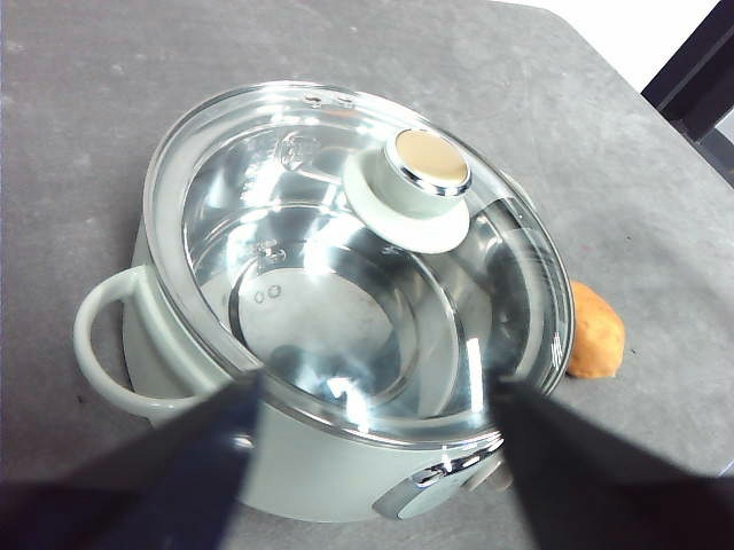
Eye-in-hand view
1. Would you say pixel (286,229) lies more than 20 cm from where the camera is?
Yes.
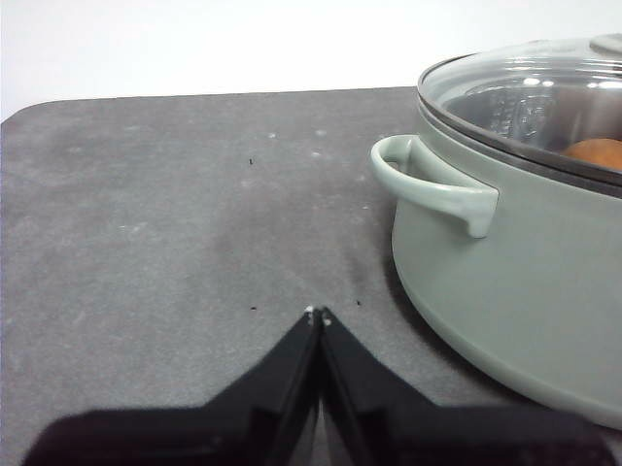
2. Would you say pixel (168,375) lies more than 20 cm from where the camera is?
Yes.
